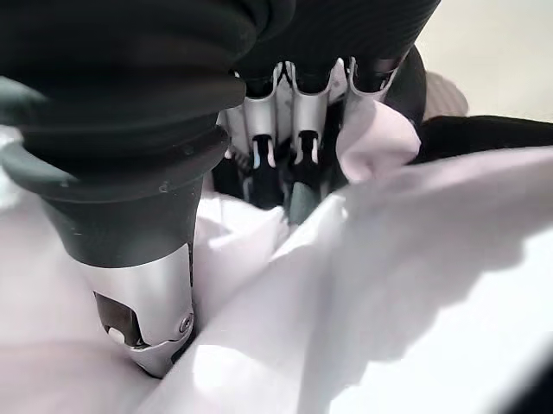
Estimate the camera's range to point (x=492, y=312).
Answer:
7.0 cm.
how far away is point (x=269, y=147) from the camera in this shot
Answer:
12.2 cm.
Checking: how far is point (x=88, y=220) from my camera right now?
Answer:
6.2 cm.
